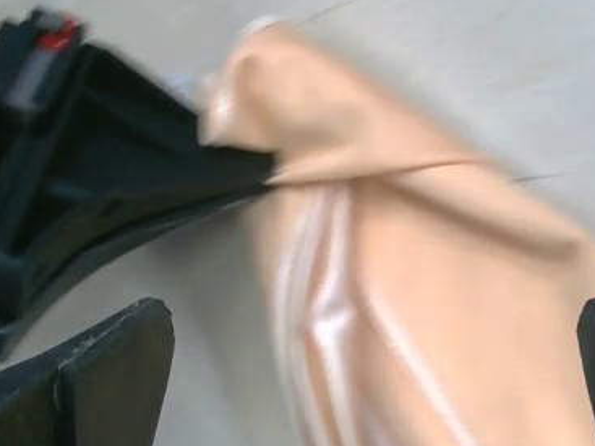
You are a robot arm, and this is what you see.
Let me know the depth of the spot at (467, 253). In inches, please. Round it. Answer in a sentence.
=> The z-distance from the camera to the spot at (467, 253) is 10 inches.
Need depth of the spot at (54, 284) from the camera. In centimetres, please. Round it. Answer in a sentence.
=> The depth of the spot at (54, 284) is 23 centimetres.
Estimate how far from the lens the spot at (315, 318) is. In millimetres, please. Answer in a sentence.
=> The spot at (315, 318) is at a depth of 260 millimetres.
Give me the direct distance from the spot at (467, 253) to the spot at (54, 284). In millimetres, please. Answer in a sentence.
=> Going straight from the spot at (467, 253) to the spot at (54, 284) covers 139 millimetres.
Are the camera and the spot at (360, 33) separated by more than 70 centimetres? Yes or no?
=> no
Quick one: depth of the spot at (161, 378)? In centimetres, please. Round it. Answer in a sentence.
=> The depth of the spot at (161, 378) is 15 centimetres.
